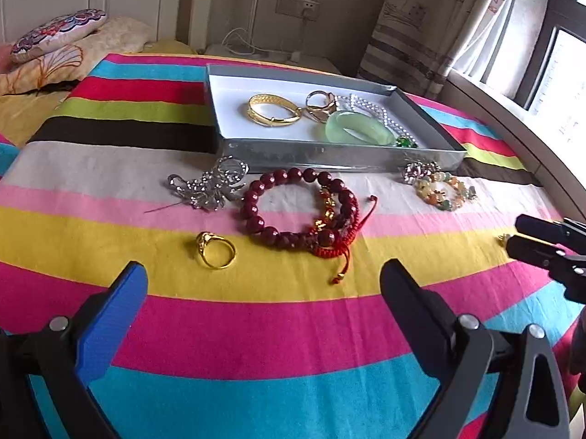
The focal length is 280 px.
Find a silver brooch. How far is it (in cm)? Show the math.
Pixel: (205, 192)
Opposite edges: (180, 197), (247, 173)
Size in the image = √((247 − 180)² + (197 − 173)²) = 71 px
Actual size ≈ 5.0 cm
Distance = focal length × actual size ÷ size in the image = 280 × 5.0 ÷ 71 = 19.7 cm
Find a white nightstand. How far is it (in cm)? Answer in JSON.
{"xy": [311, 62], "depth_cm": 102.5}
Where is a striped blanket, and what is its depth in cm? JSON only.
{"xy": [256, 367], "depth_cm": 11.7}
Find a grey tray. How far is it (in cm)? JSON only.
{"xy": [263, 155], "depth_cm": 21.3}
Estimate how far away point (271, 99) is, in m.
0.318
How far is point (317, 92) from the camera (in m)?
0.319
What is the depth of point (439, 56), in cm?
61.8
